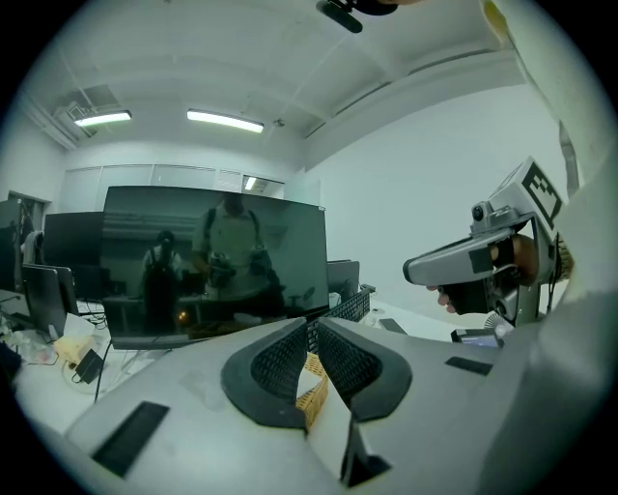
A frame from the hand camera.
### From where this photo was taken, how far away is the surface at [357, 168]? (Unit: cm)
Approximately 177.2 centimetres.

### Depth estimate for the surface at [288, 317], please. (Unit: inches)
Approximately 15.2 inches.

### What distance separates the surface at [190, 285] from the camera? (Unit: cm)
Approximately 25.7 centimetres.

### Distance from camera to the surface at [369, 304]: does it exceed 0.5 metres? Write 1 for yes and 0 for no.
1

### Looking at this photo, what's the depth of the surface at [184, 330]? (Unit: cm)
Approximately 23.6 centimetres.

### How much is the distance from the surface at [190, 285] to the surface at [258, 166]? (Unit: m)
Approximately 2.974 metres.

